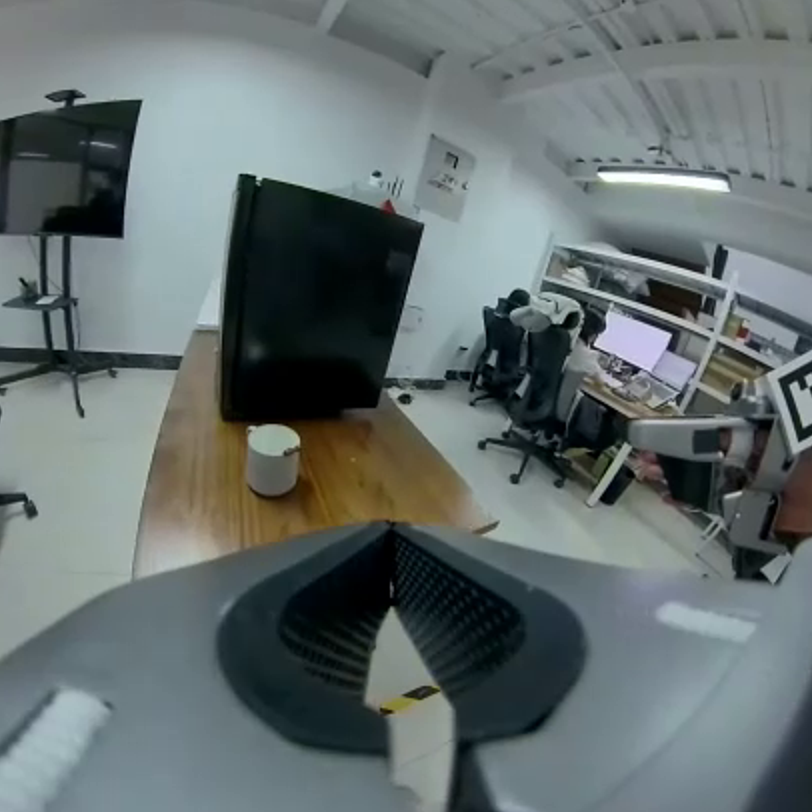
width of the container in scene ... 80 millimeters
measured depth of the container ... 426 millimeters
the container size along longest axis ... 116 millimeters
